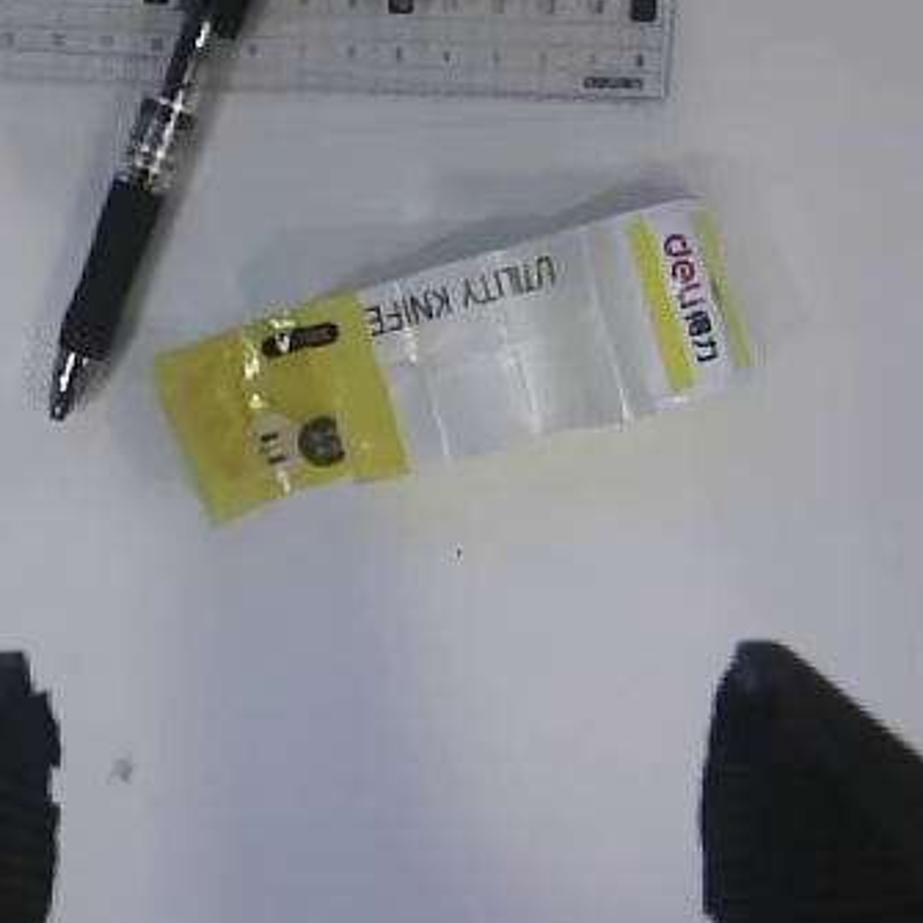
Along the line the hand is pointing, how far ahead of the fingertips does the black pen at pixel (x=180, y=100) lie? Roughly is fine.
18cm
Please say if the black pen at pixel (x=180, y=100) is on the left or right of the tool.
Left
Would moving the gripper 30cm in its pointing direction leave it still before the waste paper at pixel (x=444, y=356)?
No
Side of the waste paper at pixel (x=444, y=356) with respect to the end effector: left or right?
Right
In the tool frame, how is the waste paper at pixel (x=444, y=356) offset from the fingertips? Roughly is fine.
2cm to the right / 3cm down / 15cm forward
